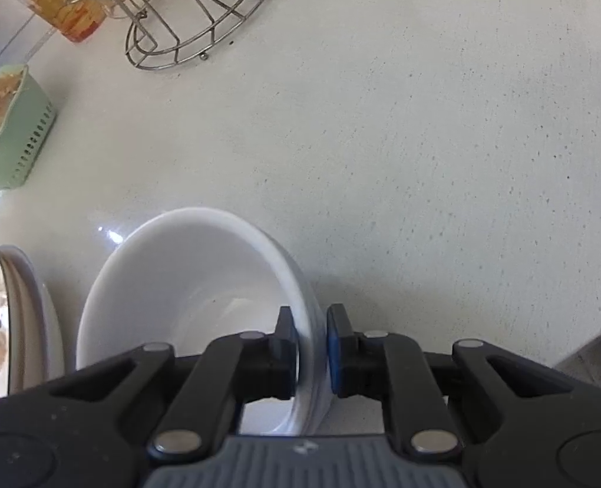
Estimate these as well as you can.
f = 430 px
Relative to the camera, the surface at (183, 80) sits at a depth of 30.4 cm.
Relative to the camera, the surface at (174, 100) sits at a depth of 30.0 cm.
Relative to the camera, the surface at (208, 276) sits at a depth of 18.4 cm.
